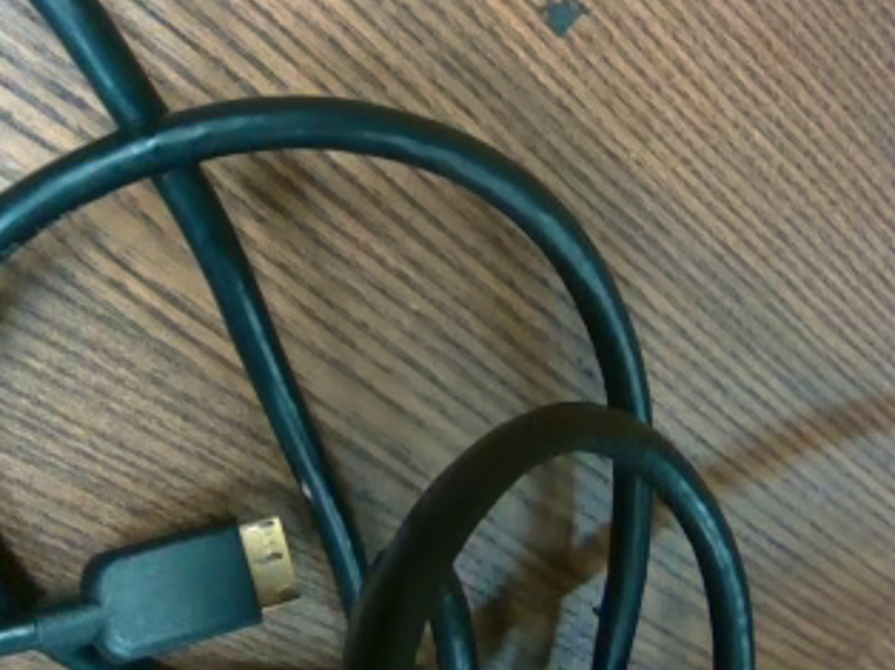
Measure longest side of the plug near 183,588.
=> Approximately 26 mm
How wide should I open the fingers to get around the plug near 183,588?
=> Approximately 15 mm
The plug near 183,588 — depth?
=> Approximately 124 mm
